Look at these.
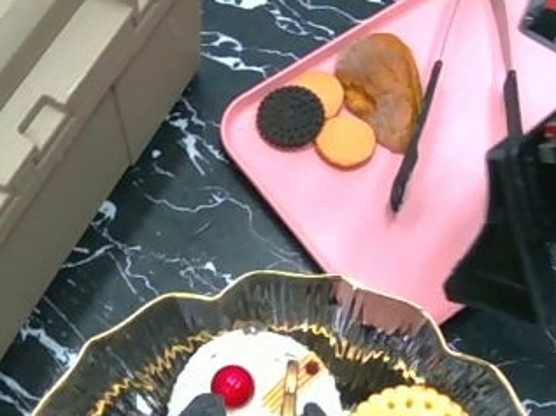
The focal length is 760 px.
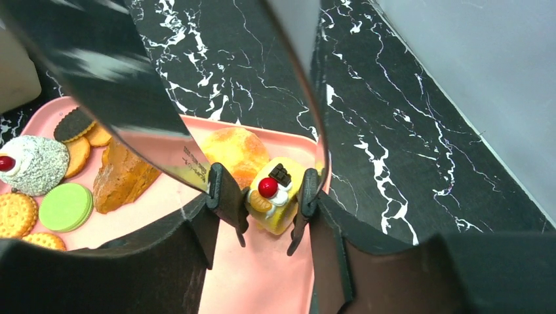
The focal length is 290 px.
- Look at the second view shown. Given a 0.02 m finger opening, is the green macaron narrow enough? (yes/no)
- No
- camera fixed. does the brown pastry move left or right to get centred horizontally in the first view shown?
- Left
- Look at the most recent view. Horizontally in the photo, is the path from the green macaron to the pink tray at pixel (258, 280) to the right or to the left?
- Right
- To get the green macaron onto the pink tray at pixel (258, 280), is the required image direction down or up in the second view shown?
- Down
